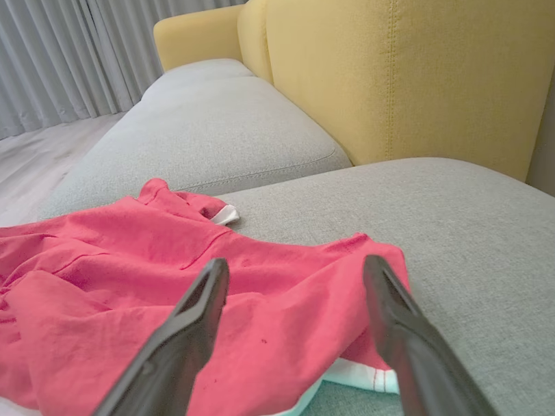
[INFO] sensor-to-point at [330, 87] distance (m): 0.70
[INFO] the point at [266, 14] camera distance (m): 1.44
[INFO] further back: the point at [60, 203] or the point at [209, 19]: point at [209, 19]
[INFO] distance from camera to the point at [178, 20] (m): 2.49
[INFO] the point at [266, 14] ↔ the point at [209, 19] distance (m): 1.21
